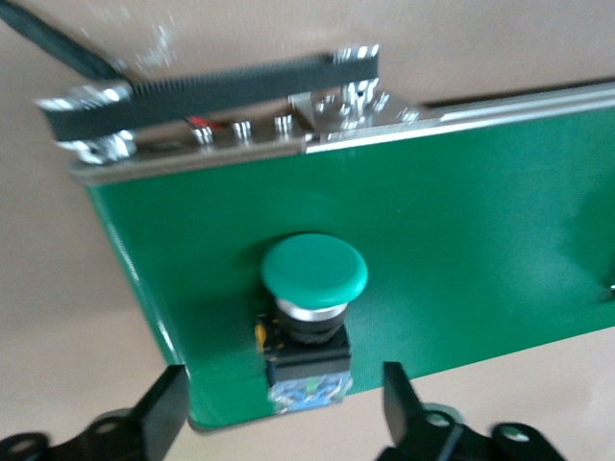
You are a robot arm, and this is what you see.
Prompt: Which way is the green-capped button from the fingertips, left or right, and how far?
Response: right: 1.2 centimeters

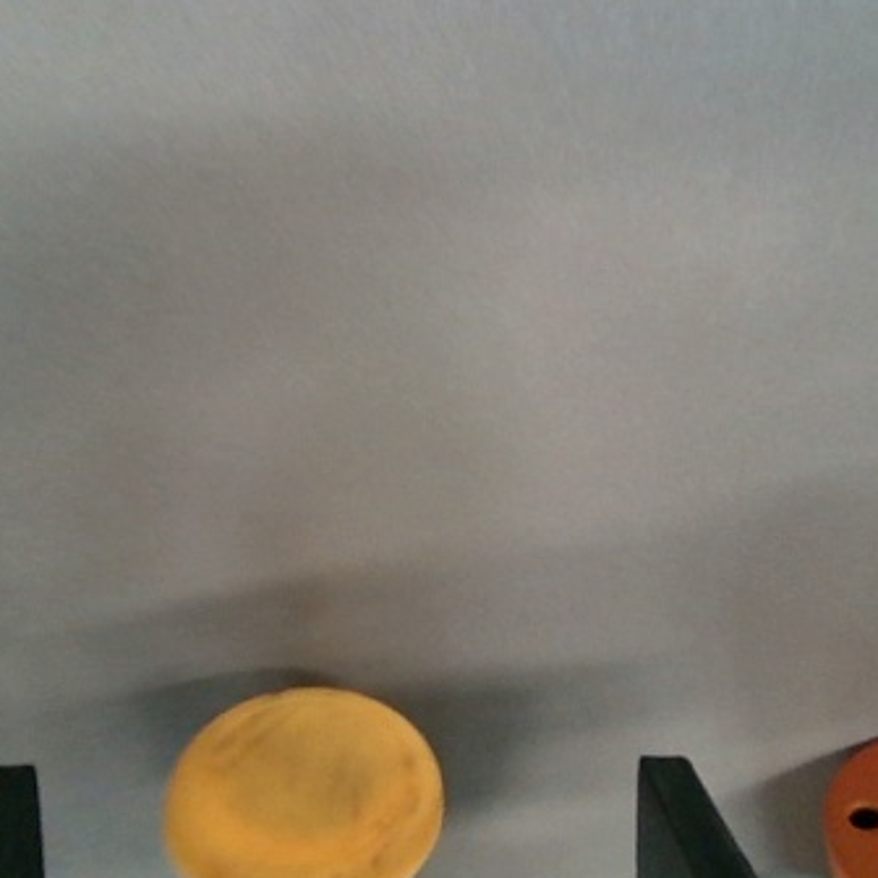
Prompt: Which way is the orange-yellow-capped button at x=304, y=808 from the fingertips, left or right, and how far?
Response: left: 0.4 centimeters

